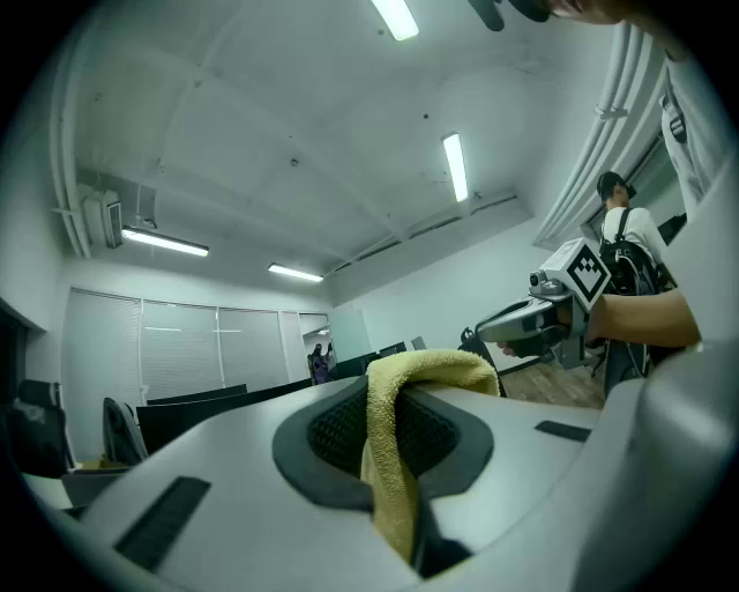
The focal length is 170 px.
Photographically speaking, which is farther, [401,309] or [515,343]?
[401,309]

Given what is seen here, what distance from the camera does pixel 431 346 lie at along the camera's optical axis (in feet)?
11.283

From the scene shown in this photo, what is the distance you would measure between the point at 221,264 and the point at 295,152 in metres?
2.287

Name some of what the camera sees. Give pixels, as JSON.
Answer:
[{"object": "cloth", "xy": [387, 442]}]

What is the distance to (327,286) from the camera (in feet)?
16.086

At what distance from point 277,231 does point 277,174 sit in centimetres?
102.8

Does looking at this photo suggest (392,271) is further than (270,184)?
Yes

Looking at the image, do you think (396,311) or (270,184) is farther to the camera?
(396,311)

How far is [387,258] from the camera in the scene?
13.834ft

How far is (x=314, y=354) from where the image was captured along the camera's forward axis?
3.702m

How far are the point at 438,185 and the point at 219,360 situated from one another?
4539 mm

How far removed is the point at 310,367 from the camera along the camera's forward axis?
3.522 metres

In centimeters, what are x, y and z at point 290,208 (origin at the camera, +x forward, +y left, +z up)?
(255.8, 132.4, 138.2)

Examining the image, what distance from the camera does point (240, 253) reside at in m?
2.919

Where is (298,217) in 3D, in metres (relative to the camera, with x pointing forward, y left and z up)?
(2.797, 1.272, 1.314)

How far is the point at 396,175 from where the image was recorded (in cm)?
232.6

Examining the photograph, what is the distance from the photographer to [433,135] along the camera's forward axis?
5.737 ft

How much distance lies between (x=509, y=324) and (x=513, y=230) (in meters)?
4.149
